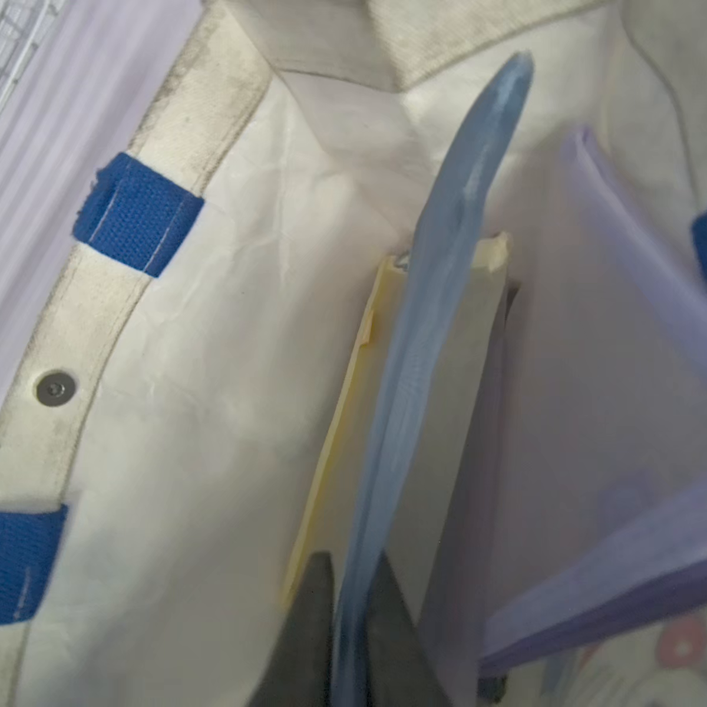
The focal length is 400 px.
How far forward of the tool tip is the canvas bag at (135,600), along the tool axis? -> Approx. 5.2 cm.
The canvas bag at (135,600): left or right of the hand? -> Left, I think.
